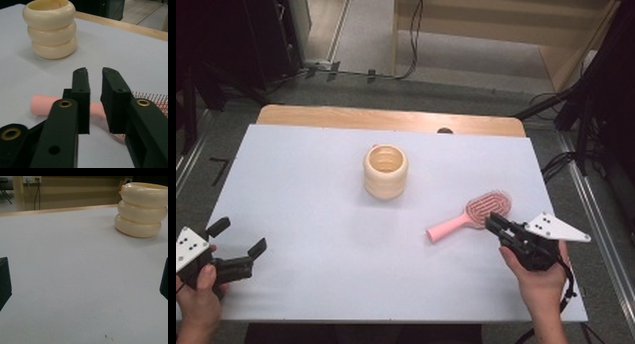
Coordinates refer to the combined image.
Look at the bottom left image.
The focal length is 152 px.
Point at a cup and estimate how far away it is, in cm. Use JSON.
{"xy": [145, 209], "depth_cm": 29.8}
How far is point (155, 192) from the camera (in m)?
0.280
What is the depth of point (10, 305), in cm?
16.9
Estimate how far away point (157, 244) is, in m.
0.317
